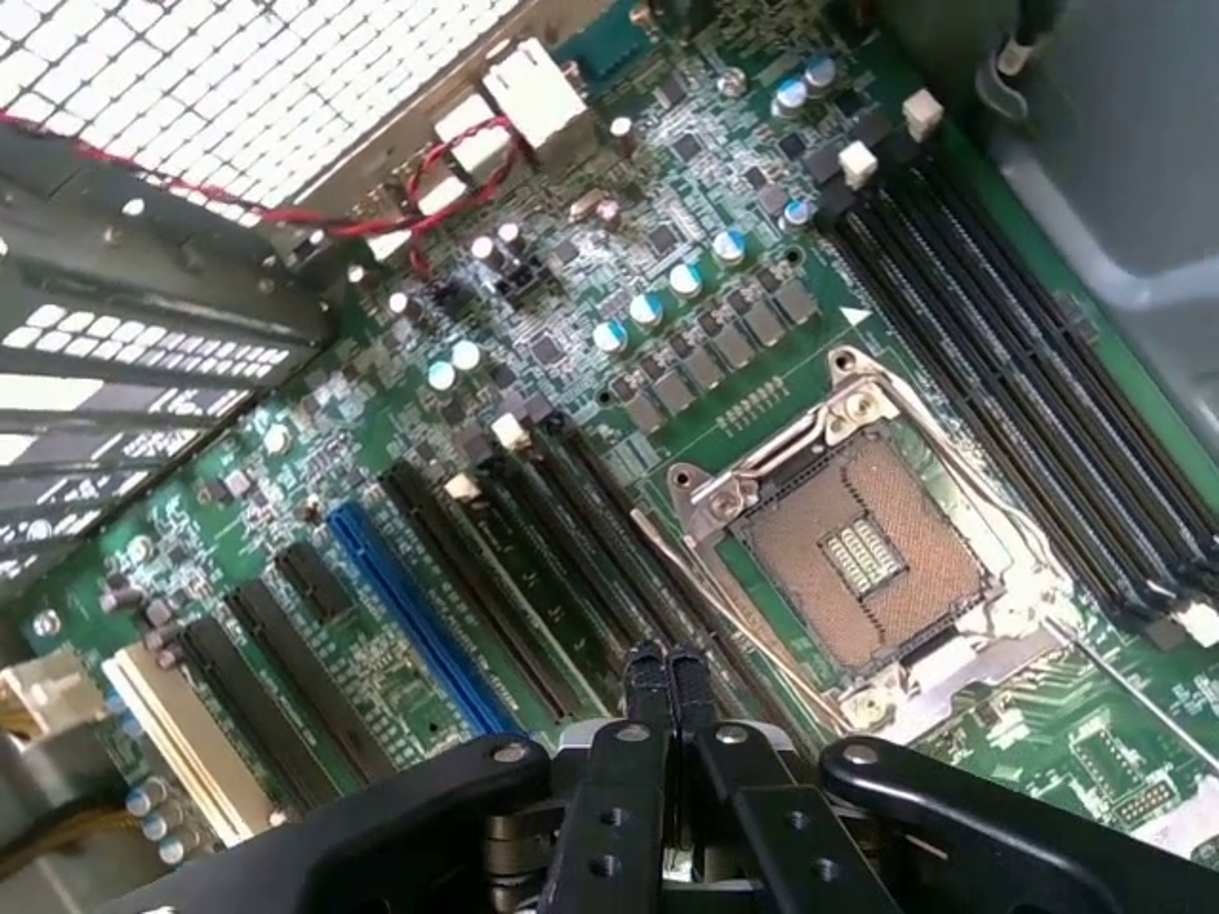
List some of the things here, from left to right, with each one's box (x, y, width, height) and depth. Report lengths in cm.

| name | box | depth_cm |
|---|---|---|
| green computer motherboard | [25, 4, 1194, 826] | 21.6 |
| cylindrical capacitor | [99, 586, 48, 27] | 23.2 |
| cylindrical capacitor | [126, 777, 44, 42] | 23.2 |
| black memory slot | [177, 617, 162, 196] | 22.4 |
| black memory slot | [225, 579, 171, 204] | 22.3 |
| black expansion slot | [274, 541, 80, 84] | 22.1 |
| blue expansion slot | [326, 503, 194, 232] | 21.8 |
| black memory slot | [379, 463, 202, 257] | 21.5 |
| cylindrical capacitor | [427, 360, 30, 32] | 21.5 |
| cylindrical capacitor | [451, 339, 31, 32] | 21.4 |
| cylindrical capacitor | [470, 236, 35, 36] | 20.9 |
| cylindrical capacitor | [497, 223, 29, 34] | 20.8 |
| cylindrical capacitor | [592, 320, 37, 34] | 20.9 |
| cylindrical capacitor | [610, 116, 28, 42] | 20.3 |
| cylindrical capacitor | [629, 293, 34, 36] | 20.8 |
| cylindrical capacitor | [669, 263, 34, 36] | 20.6 |
| cylindrical capacitor | [712, 228, 33, 39] | 20.5 |
| cylindrical capacitor | [771, 78, 38, 40] | 20.2 |
| cylindrical capacitor | [783, 198, 28, 32] | 20.3 |
| cylindrical capacitor | [804, 53, 34, 44] | 20.1 |

